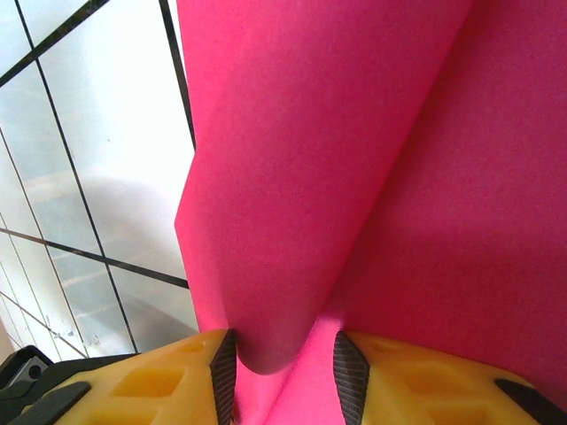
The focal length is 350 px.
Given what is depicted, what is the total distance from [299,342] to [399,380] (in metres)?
0.036

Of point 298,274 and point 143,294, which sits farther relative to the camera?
point 143,294

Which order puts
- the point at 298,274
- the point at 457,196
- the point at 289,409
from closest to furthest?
the point at 457,196 → the point at 298,274 → the point at 289,409

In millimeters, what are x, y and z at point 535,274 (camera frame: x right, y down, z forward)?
(42, 10, 58)

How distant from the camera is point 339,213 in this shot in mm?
76

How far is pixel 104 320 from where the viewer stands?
214mm

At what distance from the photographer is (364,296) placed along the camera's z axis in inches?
3.21

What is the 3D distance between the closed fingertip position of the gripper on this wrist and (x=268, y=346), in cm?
0.7

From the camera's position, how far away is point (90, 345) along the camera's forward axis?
255 mm

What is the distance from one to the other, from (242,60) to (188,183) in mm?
41

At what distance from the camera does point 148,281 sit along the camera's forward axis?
15.5 cm

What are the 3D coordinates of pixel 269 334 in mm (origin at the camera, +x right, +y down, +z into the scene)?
(-4, 32, 94)

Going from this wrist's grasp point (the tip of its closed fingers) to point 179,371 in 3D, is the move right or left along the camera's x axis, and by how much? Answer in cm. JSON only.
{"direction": "left", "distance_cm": 2.3}

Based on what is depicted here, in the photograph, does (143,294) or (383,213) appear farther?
(143,294)

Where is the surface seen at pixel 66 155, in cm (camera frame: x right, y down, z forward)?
(-10.5, -3.0, 16.8)

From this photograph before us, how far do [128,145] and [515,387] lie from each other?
13.1cm

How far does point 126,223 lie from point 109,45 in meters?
0.070

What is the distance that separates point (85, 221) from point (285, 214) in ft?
0.469

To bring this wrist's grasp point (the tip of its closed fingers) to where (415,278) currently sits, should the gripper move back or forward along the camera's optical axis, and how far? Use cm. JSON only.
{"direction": "back", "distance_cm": 2.1}

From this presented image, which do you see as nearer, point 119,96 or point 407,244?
point 407,244

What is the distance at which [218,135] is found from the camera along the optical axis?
0.087 m

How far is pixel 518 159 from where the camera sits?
54 mm

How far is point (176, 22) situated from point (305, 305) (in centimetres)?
8.1

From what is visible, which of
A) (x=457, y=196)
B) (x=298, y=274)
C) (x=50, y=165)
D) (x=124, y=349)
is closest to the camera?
(x=457, y=196)

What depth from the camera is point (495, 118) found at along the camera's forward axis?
0.054m

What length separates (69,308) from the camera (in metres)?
0.261

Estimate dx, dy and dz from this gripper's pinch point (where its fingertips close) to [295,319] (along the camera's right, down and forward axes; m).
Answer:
(0.001, -0.008, -0.003)
